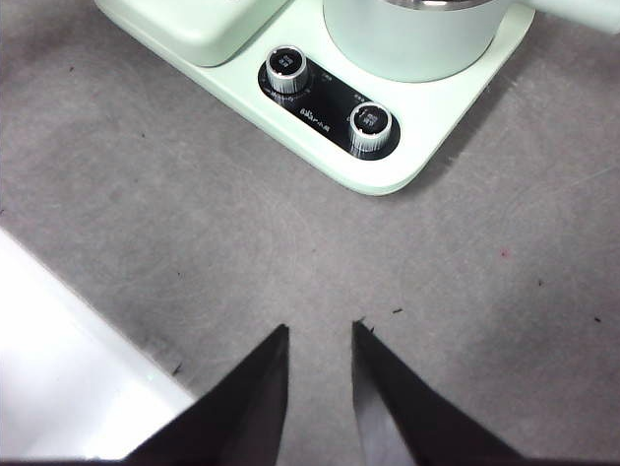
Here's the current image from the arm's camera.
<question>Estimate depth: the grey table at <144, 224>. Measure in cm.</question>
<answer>39.9 centimeters.</answer>
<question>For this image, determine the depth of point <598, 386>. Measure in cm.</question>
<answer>34.7 centimeters.</answer>
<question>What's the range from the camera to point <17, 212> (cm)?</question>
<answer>40.6 centimeters.</answer>
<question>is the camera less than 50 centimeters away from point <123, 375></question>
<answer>Yes.</answer>
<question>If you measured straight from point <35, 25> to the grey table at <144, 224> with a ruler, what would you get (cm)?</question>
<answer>26.3 centimeters.</answer>
